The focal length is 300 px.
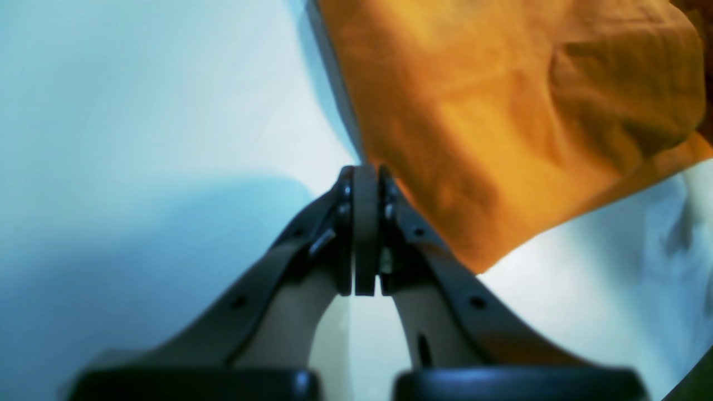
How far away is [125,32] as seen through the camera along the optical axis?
0.126m

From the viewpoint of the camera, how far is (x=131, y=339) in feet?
0.357

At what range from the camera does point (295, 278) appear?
75 mm

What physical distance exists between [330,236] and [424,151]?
8.9 cm

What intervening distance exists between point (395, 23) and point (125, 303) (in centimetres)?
17.2

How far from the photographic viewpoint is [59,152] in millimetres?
111

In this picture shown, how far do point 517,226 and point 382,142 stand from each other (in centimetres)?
8.7

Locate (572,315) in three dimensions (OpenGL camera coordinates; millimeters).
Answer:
(122, -65, -175)

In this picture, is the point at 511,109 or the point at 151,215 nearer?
the point at 151,215

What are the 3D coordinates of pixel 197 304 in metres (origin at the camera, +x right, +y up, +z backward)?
(-0.064, -0.039, -0.117)

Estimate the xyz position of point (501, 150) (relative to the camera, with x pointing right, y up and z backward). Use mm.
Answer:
(81, 31, -175)

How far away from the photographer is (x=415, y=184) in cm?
15.8

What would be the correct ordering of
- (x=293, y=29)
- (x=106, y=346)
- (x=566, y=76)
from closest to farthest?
1. (x=106, y=346)
2. (x=293, y=29)
3. (x=566, y=76)

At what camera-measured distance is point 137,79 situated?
124mm

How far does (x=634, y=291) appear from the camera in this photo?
0.192 m

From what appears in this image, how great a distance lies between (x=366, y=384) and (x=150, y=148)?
134 mm

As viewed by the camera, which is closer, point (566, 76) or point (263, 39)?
point (263, 39)

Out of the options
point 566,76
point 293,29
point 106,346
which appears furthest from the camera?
point 566,76

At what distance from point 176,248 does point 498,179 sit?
157 millimetres

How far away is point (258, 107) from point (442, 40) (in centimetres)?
10.8

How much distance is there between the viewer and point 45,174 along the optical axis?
10.9cm

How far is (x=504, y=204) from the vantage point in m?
0.162

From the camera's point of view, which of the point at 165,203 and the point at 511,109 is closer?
the point at 165,203
